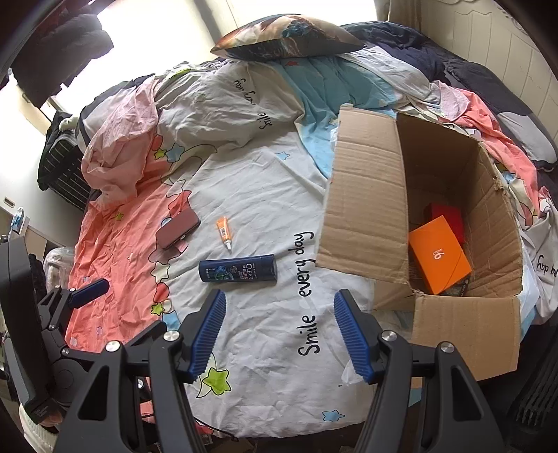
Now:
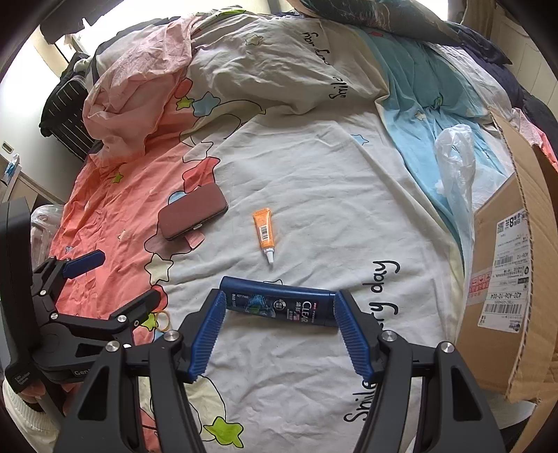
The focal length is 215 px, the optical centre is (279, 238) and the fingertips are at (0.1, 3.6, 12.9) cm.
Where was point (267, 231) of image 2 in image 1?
[225, 230]
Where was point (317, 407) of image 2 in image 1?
[274, 342]
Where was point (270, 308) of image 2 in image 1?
[228, 273]
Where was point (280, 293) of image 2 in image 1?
[233, 262]
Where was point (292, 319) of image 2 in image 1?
[243, 278]
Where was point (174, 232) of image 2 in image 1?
[167, 244]
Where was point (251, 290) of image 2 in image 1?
[216, 264]
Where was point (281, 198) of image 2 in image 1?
[232, 208]
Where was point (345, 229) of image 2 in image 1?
[274, 219]
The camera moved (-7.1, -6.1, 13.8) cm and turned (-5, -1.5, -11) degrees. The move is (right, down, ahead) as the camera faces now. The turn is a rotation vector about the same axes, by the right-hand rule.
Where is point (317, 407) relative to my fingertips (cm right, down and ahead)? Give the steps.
Same point in image 1: (274, 342)
Lens distortion: too large to triangulate
Estimated depth: about 18.7 cm
Right of the camera: about 4.4 cm
Down from the camera: about 19.5 cm
Offset = (right, down, depth) - fingertips = (4.4, 19.5, 18.7) - (0.1, 3.6, 12.9) = (4.3, 15.9, 5.8) cm
Would closing now pinch that exact spot? no
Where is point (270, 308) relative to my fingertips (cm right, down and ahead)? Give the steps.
Same point in image 1: (228, 273)
Lens distortion: small
Corrected for the turn = (228, 273) rotated by (5, 1.5, 11) degrees = (230, 244)
Parallax in y = 244 - 308 = -64 px
Pixels from centre = 244 - 238 = 6 px
Depth = (focal length * move down - pixels from centre * move ahead) / parallax = (215 * (-6.1) - 6 * 13.8) / (-64) = (-1311.5 - 82.8) / (-64) = -1394.3 / (-64) = 21.8 cm
Right of the camera: about -1.0 cm
Down from the camera: about 7.3 cm
Offset = (right, down, depth) - fingertips = (-1.0, 7.3, 21.8) - (0.1, 3.6, 12.9) = (-1.1, 3.7, 8.9) cm
Would closing now pinch that exact spot? no
